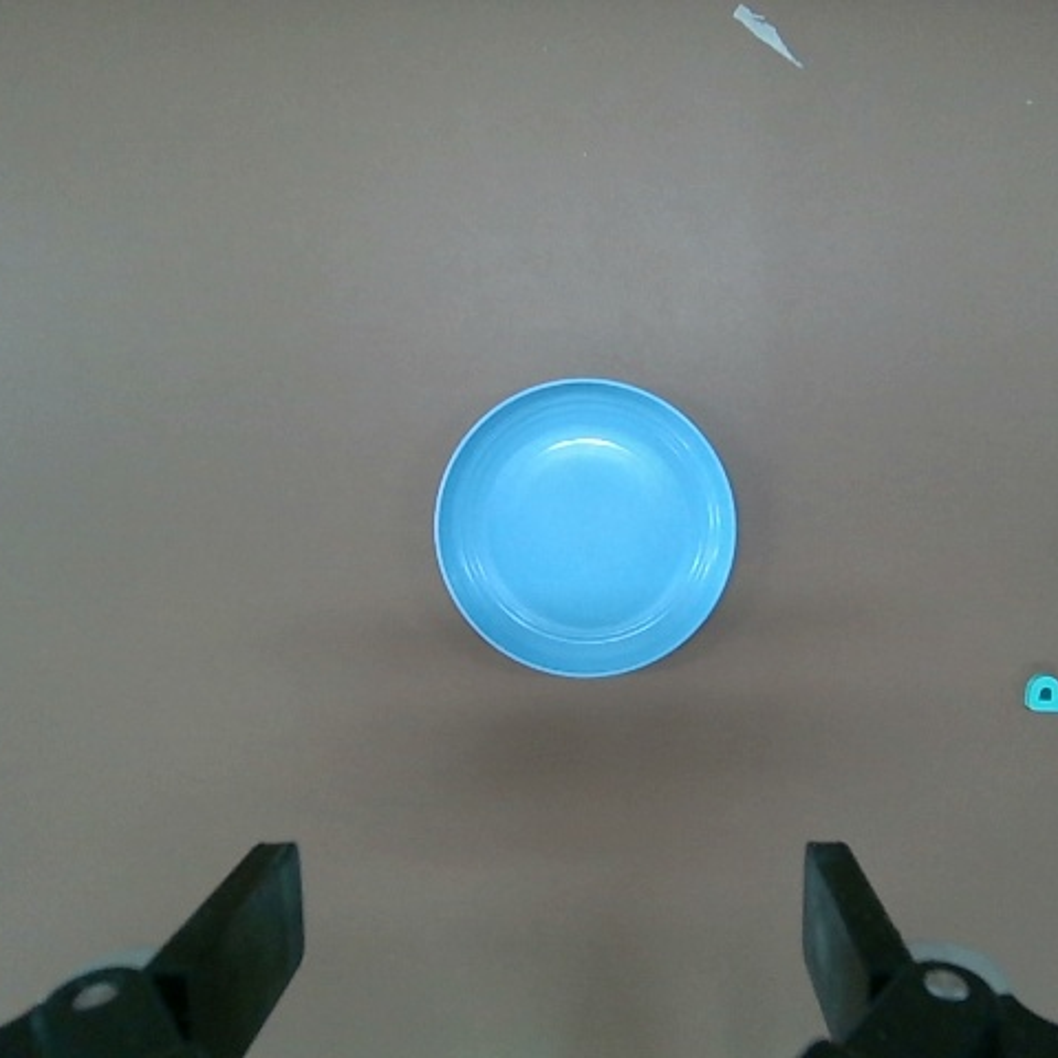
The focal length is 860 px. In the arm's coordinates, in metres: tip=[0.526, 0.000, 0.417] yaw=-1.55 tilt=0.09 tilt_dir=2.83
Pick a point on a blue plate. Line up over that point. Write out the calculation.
Blue plate: pixel (585, 508)
Going straight down, the gripper lands at: (611, 525)
Gap right in the image ≈ -0.018 m
Gap up in the image ≈ 0.012 m
Image right, in the arm's axes = (cos(yaw), sin(yaw)) = (cos(-1.55), sin(-1.55)) = (0.021, -1.000)
Image up, in the arm's axes = (-sin(yaw), cos(yaw)) = (1.000, 0.021)
Move = gap right × image right + gap up × image up = -0.018 × (0.021, -1.000) + 0.012 × (1.000, 0.021) = (0.012, 0.018) m
New position = tip + move = (0.526, 0.000) + (0.012, 0.018) = (0.538, 0.018) m
Length of the move = √(0.012² + 0.018²) = 0.022 m
Already lined up (within 0.02 m)? 0.022 ≥ 0.02, so no
